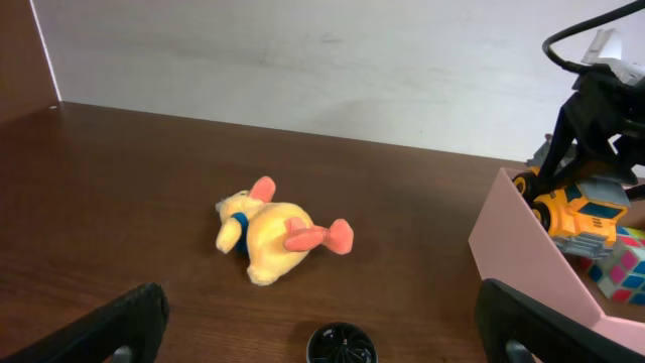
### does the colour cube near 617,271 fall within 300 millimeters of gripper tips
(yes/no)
no

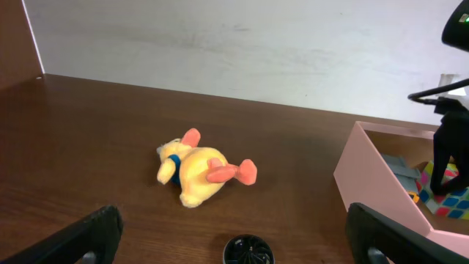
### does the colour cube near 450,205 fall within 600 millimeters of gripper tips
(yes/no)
yes

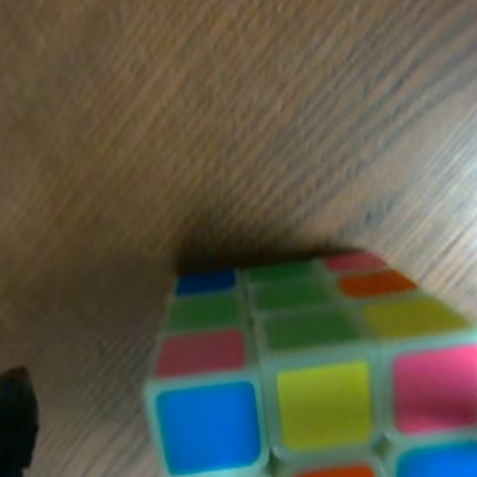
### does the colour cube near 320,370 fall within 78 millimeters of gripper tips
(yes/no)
yes

